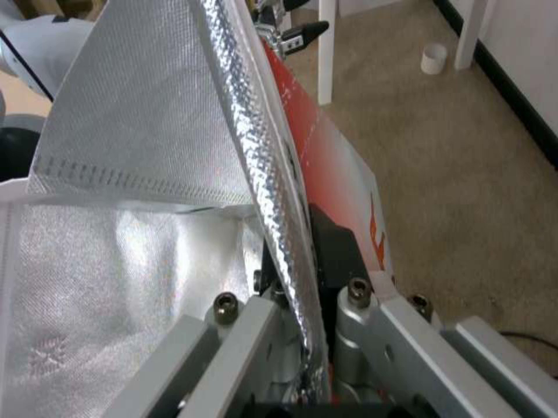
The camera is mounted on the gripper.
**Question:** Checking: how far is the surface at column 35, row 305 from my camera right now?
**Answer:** 0.193 m

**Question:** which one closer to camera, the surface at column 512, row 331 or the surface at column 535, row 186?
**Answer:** the surface at column 512, row 331

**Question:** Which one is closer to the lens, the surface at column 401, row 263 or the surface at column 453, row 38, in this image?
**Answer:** the surface at column 401, row 263

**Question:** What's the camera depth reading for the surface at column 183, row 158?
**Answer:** 0.179 m

